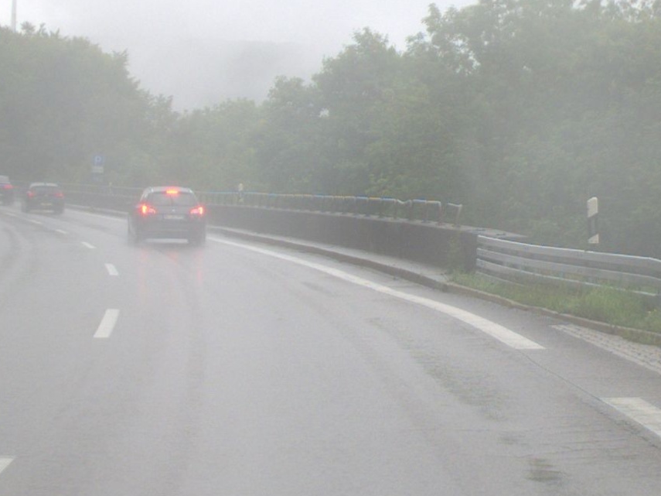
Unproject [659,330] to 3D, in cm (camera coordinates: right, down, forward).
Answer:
(331, 82, 2653)

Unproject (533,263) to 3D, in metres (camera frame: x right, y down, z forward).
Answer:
(3.00, 0.22, 39.03)

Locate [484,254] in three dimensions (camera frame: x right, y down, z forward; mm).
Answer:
(2467, 109, 42493)

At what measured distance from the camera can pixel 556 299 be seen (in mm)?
32519

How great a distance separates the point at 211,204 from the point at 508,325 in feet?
122

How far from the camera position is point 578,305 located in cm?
3091

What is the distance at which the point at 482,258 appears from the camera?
4251 centimetres

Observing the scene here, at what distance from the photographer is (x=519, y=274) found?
36.4 m

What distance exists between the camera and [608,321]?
28.6 metres

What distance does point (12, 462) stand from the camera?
577 inches

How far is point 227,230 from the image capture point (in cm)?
6615

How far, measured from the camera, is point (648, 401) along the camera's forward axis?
18.8m

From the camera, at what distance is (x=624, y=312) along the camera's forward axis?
28492 millimetres
